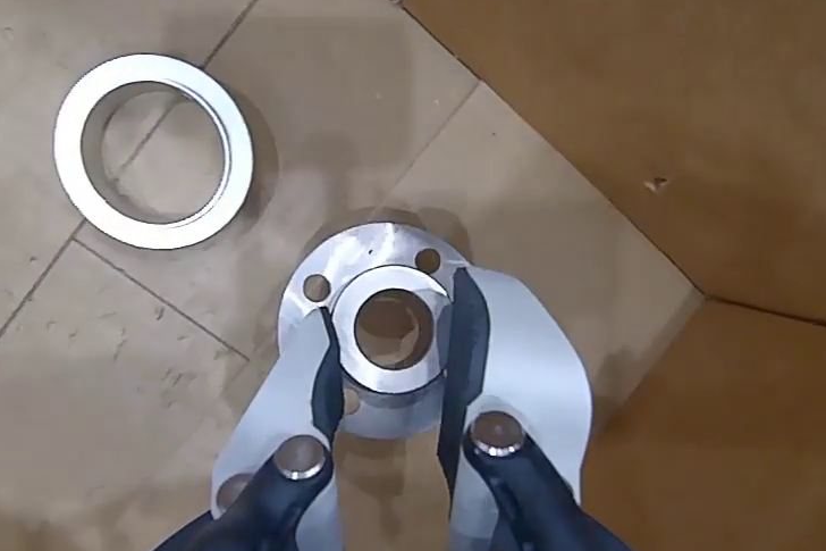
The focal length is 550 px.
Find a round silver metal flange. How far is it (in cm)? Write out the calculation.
Location: (116, 81)
Opposite edges: (55, 151), (252, 151)
Apparent span = 252 - 55 = 197 px
Physical span ~ 5.2 cm
Distance from the camera = focal length * physical span / apparent span = 550 * 5.2 / 197 = 14.5 cm
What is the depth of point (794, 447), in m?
0.14
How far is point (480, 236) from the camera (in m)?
0.18
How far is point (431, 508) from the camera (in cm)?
19.4
